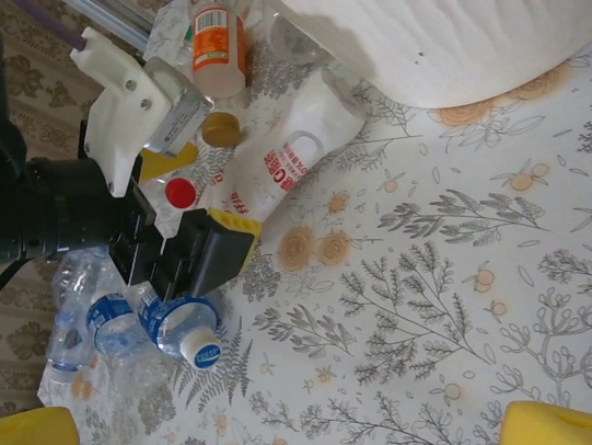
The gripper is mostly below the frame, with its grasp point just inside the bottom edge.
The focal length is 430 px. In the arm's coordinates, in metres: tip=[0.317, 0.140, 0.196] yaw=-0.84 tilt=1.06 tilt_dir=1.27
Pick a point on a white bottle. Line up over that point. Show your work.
White bottle: at (282, 158)
Spot straight below the gripper: (531, 431)
Error right in the picture: about -0.124 m
Error up in the picture: about 0.209 m
Picture right, in the arm's axes = (cos(yaw), sin(yaw)) = (cos(-0.84), sin(-0.84)) = (0.667, -0.745)
Picture up, in the arm's axes = (-sin(yaw), cos(yaw)) = (0.745, 0.667)
Move = error right * picture right + error up * picture up = -0.124 * (0.667, -0.745) + 0.209 * (0.745, 0.667) = (0.073, 0.232) m
New position = tip + move = (0.317, 0.140) + (0.073, 0.232) = (0.390, 0.372) m
Distance to move = sqrt(0.073^2 + 0.232^2) = 0.243 m
Lined up before moving (within 0.02 m)? 0.243 >= 0.02, so no
